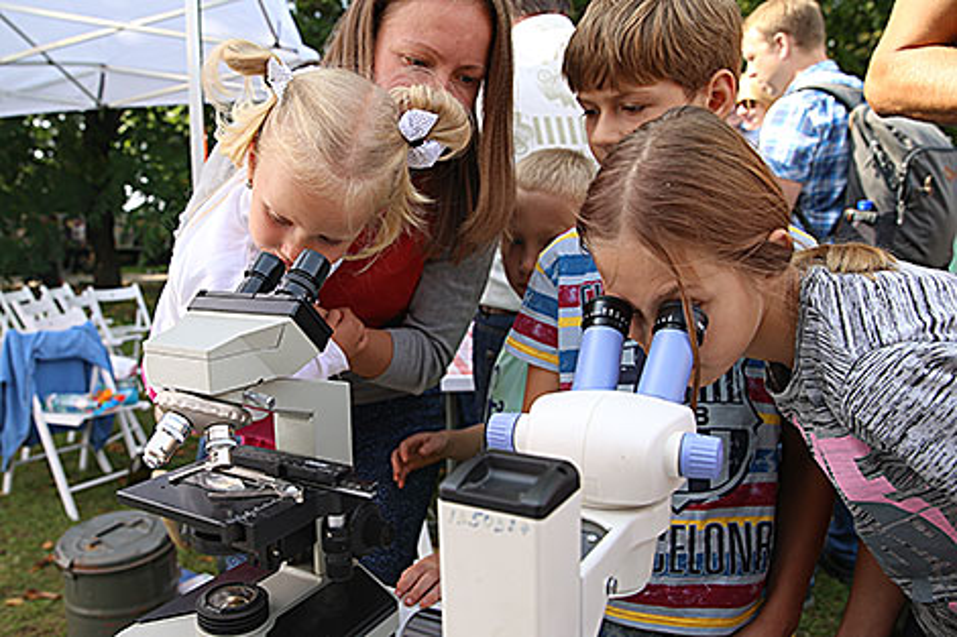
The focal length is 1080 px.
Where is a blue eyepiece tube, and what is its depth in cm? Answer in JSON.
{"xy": [670, 353], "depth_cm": 86.8}
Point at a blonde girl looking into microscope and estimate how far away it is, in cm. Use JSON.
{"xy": [310, 176], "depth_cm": 110.3}
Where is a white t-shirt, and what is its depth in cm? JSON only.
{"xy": [538, 114], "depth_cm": 185.3}
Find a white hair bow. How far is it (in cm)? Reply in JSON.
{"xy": [418, 137], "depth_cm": 116.6}
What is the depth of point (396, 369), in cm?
127.7
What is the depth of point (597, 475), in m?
0.815
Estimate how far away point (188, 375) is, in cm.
94.6
